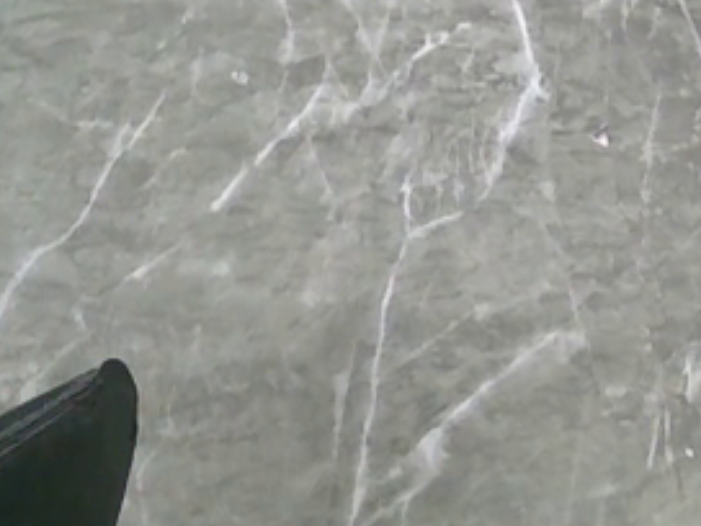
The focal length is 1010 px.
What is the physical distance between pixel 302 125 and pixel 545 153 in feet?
0.386

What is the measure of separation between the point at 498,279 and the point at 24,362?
195 mm

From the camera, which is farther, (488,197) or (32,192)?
(488,197)

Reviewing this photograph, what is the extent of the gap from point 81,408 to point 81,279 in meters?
0.268

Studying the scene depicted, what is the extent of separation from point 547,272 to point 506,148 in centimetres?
6.4

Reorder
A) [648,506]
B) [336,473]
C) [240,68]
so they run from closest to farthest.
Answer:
[336,473], [648,506], [240,68]

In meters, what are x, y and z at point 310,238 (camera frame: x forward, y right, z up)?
(0.425, -0.016, 0.010)

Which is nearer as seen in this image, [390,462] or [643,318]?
[390,462]

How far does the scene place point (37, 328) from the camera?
14.97 inches

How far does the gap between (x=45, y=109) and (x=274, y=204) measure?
9.8cm

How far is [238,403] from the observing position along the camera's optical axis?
15.26 inches

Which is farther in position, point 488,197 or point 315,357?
point 488,197

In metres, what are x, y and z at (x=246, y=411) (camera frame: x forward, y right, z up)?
(0.388, -0.039, -0.056)

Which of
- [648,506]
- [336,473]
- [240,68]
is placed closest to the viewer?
[336,473]

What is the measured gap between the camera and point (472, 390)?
0.416m

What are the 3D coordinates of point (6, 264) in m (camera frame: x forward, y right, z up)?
(0.387, -0.126, -0.001)

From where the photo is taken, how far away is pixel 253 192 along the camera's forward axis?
427 millimetres

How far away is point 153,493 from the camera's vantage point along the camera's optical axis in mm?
367

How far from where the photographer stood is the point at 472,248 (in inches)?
17.50

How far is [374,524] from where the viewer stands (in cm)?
38.2

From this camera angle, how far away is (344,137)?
45.0 centimetres

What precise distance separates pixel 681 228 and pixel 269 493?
0.791 ft

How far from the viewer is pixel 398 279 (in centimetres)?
42.8
